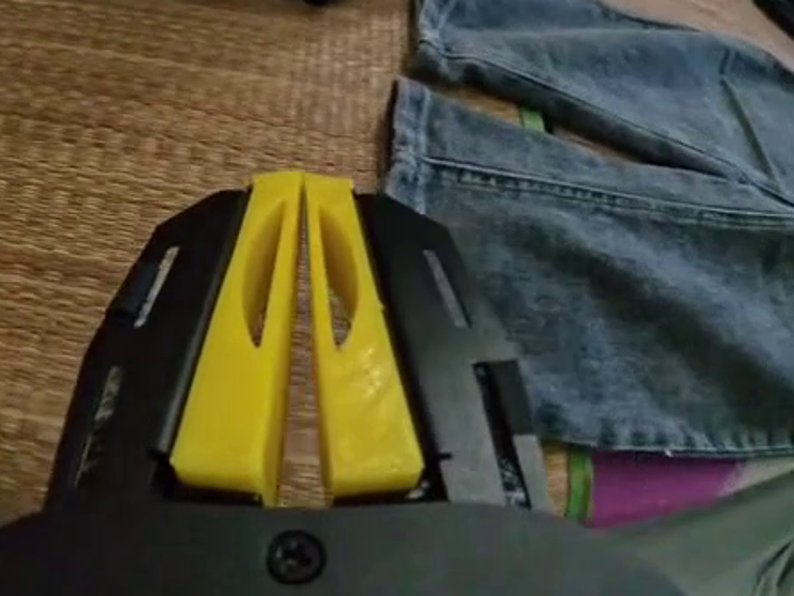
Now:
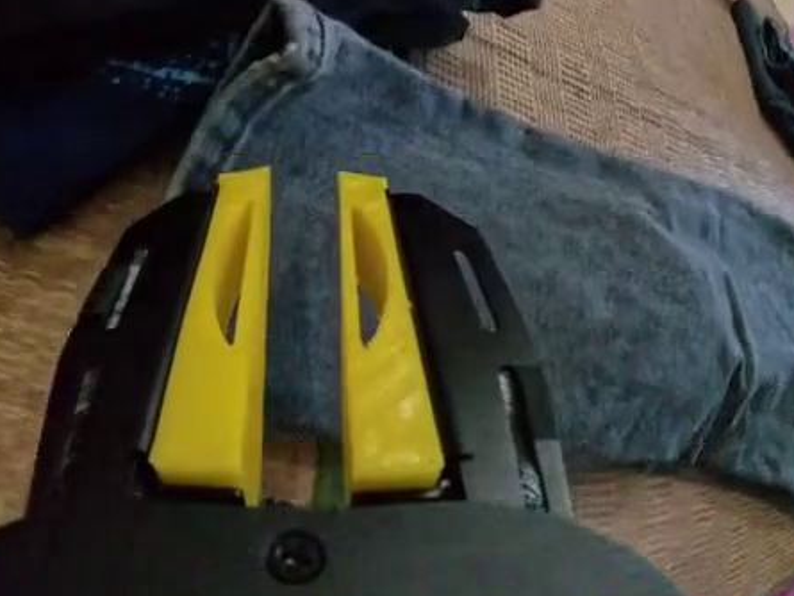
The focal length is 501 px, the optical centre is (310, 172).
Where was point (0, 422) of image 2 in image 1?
[327, 94]
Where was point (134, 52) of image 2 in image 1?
out of view
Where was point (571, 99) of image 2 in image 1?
out of view
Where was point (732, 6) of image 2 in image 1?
out of view
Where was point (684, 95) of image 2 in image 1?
out of view
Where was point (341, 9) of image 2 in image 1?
out of view
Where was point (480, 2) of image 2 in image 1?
out of view
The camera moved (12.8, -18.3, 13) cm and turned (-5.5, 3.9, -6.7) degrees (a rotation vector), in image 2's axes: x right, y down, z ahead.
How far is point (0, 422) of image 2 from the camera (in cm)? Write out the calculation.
Match in image 1: (327, 94)
Lens distortion: too large to triangulate
Estimated depth ≈ 17.3 cm
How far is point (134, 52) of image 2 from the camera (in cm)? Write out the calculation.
Match in image 1: out of view, so can't triangulate
Estimated depth ≈ 20.2 cm
